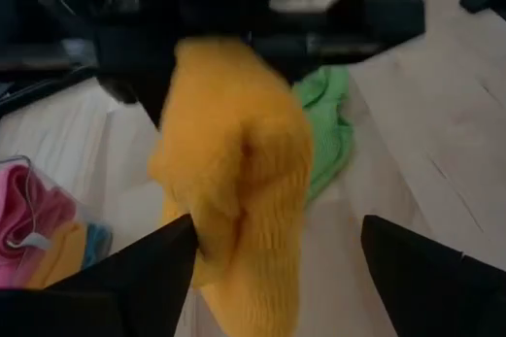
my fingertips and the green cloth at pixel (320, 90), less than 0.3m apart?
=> Yes.
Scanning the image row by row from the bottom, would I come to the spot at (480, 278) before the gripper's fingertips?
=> Yes.
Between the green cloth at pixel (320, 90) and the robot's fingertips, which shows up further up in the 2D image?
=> The green cloth at pixel (320, 90).
